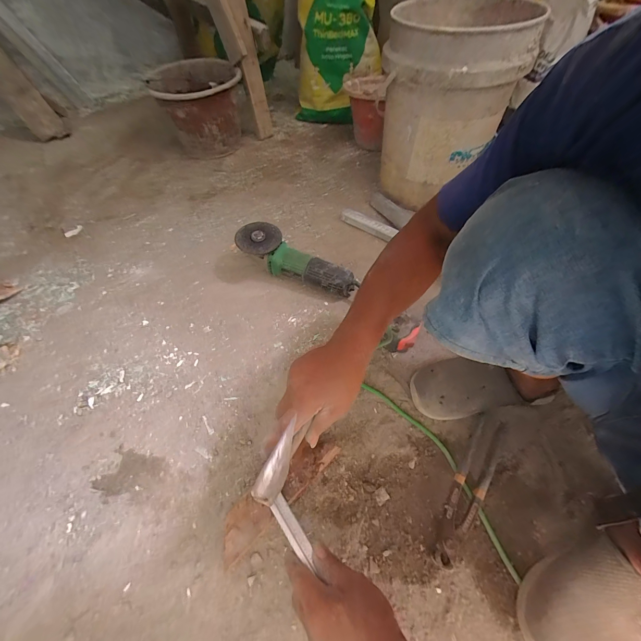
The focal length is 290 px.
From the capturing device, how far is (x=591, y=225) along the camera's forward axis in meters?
0.184

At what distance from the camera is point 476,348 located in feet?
0.879

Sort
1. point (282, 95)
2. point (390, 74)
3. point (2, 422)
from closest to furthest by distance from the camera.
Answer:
point (2, 422)
point (390, 74)
point (282, 95)

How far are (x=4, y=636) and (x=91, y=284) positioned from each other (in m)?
0.563

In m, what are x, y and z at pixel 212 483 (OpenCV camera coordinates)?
(-0.158, 0.238, 0.426)

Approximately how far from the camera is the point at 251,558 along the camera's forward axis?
380 millimetres

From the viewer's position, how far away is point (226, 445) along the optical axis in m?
0.455

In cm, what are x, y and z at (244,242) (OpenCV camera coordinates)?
(-15.9, -16.5, 61.2)

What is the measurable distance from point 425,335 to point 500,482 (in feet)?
0.859

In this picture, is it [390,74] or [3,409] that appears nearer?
[3,409]

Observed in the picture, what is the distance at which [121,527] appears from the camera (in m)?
0.394

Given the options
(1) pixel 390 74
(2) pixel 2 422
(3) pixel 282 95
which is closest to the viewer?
(2) pixel 2 422

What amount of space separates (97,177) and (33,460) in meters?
0.811

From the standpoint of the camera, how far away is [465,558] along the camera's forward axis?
0.387 meters

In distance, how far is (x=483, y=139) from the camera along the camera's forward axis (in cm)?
66.0

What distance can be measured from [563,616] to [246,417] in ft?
1.483

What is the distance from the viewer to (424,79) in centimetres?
56.1

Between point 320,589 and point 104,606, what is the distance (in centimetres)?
28.2

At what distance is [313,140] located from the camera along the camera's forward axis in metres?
1.030

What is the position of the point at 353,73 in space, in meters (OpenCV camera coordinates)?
(0.106, -0.787, 0.932)

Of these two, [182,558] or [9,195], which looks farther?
[9,195]

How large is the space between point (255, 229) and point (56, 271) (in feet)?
1.527
